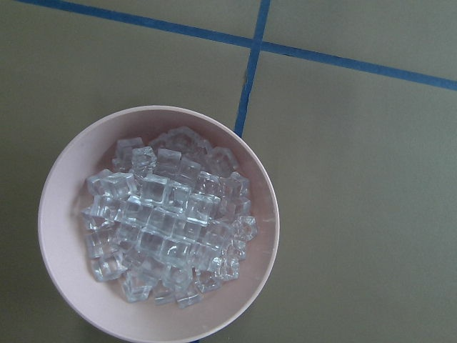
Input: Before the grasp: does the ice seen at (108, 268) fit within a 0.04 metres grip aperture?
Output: yes
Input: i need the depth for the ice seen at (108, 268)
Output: 0.325 metres
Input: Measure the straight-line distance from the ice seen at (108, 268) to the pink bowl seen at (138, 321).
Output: 0.059 metres
